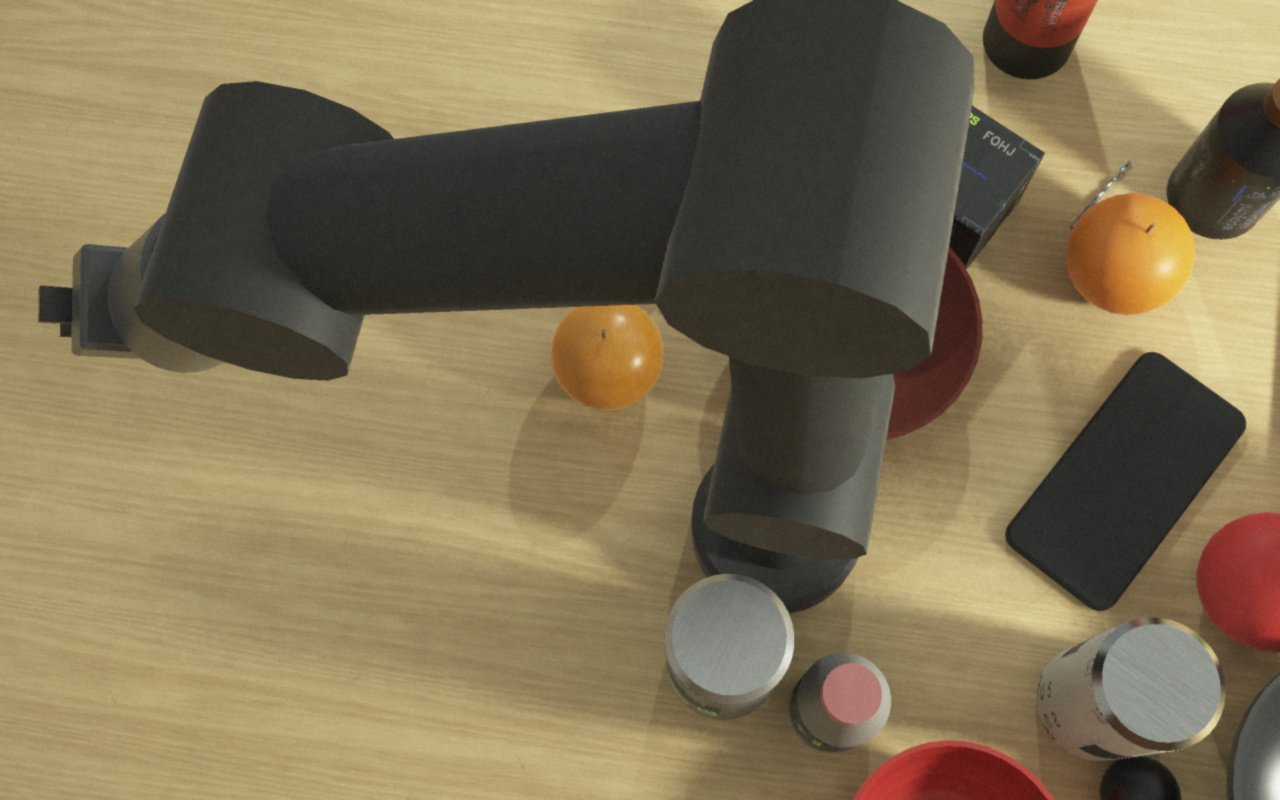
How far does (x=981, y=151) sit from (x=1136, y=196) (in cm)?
9.8

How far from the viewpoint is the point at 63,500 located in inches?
33.91

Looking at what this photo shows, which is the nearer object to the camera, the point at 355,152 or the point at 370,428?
the point at 355,152

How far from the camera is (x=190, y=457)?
0.867 m

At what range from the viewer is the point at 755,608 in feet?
2.322

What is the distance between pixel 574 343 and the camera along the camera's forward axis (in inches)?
32.22

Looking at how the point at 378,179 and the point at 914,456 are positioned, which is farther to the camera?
the point at 914,456

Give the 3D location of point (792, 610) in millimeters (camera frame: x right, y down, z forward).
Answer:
(89, 123, 813)

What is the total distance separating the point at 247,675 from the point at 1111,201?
1.938ft

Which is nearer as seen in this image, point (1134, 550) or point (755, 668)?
point (755, 668)

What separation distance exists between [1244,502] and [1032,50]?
31.3cm

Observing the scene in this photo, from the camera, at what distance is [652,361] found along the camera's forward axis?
82.6cm

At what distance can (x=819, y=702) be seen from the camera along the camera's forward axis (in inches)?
28.33

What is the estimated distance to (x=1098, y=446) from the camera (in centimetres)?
84.4

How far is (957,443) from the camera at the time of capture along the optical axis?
2.806ft

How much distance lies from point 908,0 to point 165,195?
51.6 centimetres

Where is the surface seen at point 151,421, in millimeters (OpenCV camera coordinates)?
(-308, 14, 875)
